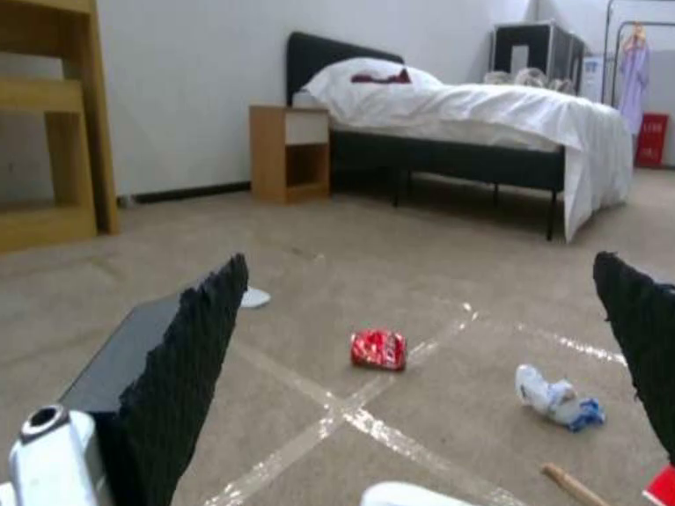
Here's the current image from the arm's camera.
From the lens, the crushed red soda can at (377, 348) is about 1.022 m away.
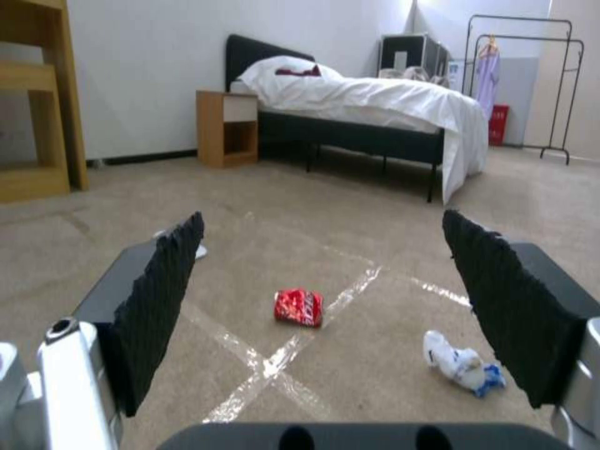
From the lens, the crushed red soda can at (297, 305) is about 0.825 m away.
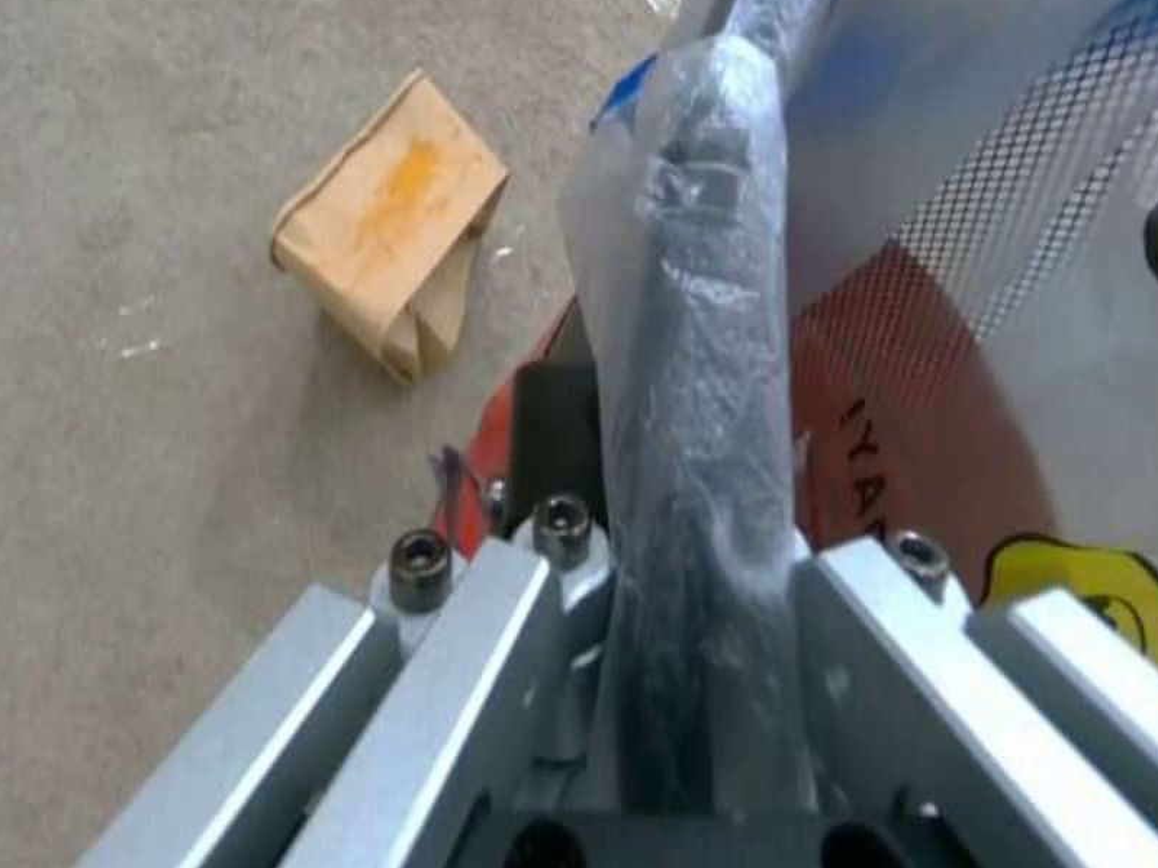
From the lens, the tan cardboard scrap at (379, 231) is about 0.402 m away.
